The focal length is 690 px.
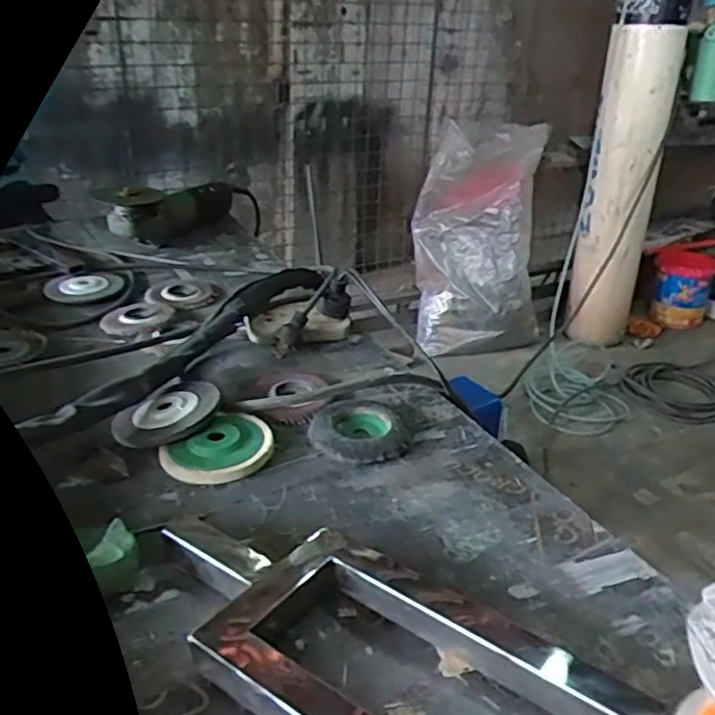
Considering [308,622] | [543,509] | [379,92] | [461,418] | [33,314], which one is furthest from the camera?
[379,92]

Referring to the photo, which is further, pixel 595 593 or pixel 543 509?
pixel 543 509

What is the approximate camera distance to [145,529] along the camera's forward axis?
0.513 metres

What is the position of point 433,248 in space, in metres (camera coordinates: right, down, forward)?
(0.257, -0.371, 2.326)

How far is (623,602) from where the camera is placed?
18.24 inches

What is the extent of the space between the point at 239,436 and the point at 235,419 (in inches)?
1.22

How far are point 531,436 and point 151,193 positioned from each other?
1.304 metres

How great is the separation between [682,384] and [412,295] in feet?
3.158

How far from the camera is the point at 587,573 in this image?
19.21 inches

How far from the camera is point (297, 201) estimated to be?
7.743 ft

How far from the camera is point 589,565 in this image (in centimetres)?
49.4

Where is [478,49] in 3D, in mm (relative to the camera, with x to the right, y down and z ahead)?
(461, -1174, 2613)

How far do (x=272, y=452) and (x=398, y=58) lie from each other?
191.7 cm

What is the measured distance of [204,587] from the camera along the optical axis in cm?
46.7

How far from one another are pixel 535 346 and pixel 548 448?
2.334 feet

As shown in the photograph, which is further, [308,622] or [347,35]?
[347,35]

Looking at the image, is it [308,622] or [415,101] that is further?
[415,101]

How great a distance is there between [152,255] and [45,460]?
20.41 inches

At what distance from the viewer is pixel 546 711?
39.0 centimetres

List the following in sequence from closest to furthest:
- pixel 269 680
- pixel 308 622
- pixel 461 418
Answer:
pixel 269 680, pixel 308 622, pixel 461 418

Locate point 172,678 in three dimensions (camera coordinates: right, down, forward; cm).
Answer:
(-10.9, 18.9, 40.4)

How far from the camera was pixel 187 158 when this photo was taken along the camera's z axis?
2.554 metres

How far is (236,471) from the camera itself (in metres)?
0.569
